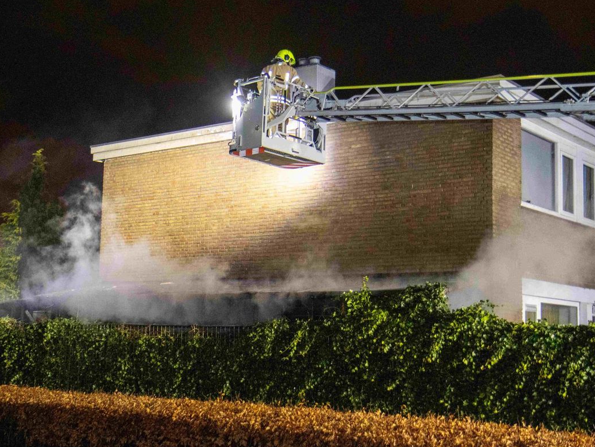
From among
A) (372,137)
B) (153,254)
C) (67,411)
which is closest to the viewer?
(67,411)

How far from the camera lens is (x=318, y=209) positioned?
16019mm

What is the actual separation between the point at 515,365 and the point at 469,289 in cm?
497

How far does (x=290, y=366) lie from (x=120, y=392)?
3268 millimetres

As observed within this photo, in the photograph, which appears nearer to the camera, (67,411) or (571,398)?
(571,398)

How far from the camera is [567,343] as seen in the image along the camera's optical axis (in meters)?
8.31

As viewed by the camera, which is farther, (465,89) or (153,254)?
(153,254)

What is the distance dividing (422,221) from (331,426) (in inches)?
291

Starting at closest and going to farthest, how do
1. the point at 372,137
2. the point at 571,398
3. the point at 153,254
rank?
the point at 571,398 < the point at 372,137 < the point at 153,254

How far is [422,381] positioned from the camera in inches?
370

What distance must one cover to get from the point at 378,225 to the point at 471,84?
3313 millimetres

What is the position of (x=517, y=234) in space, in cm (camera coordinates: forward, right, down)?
(1411, 403, 20)

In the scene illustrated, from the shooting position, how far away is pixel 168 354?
1207cm

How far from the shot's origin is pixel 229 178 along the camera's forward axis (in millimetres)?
17589

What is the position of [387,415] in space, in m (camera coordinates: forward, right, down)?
(8.66, 1.02, 2.16)

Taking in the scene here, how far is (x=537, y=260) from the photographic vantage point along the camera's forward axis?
14716mm

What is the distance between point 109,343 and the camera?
42.3 ft

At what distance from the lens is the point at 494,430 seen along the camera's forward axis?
7238 millimetres

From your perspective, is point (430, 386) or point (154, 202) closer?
point (430, 386)

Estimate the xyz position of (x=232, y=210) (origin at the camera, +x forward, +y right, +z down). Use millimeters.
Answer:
(17463, -1479, -285)

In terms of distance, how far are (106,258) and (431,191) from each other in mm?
9328

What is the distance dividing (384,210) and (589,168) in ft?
17.5

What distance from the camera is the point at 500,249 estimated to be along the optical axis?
533 inches
